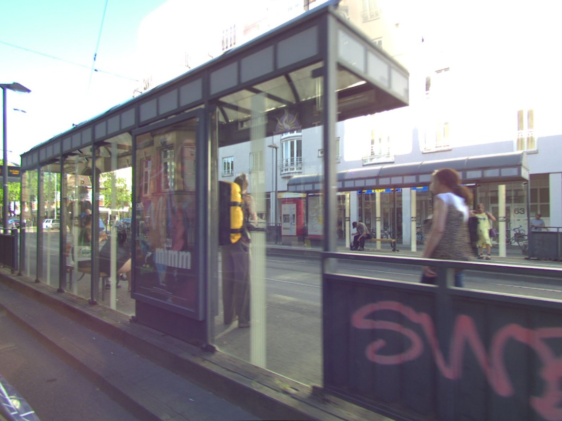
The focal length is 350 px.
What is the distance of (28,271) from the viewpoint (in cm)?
693

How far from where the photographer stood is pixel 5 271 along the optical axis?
753 cm

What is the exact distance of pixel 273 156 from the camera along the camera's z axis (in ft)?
8.73

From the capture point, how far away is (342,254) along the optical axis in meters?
11.6

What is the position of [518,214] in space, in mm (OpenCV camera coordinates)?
(12691, 211, 18912)

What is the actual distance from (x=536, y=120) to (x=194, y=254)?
1631 cm

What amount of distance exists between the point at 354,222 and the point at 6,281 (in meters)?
10.2

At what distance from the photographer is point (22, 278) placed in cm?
664

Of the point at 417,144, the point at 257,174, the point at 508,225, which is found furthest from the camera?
the point at 417,144

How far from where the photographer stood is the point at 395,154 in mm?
20112

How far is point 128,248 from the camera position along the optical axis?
5.01m

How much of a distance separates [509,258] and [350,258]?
4364 millimetres

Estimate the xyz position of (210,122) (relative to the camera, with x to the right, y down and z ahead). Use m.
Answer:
(-0.62, -0.75, 3.06)

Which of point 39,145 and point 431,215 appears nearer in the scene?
point 431,215

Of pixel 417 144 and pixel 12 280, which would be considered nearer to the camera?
pixel 12 280

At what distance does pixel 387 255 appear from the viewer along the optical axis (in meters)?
10.6

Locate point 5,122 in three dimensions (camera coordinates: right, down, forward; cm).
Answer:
(-681, -210, 858)

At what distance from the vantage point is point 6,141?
8590mm

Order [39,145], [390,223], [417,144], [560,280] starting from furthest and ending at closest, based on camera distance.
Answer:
[390,223] > [417,144] > [560,280] > [39,145]

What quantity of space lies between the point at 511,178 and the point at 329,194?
1023 cm

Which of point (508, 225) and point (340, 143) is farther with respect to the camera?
point (508, 225)

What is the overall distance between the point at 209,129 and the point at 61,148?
3722mm

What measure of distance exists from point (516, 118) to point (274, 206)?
18.3 m
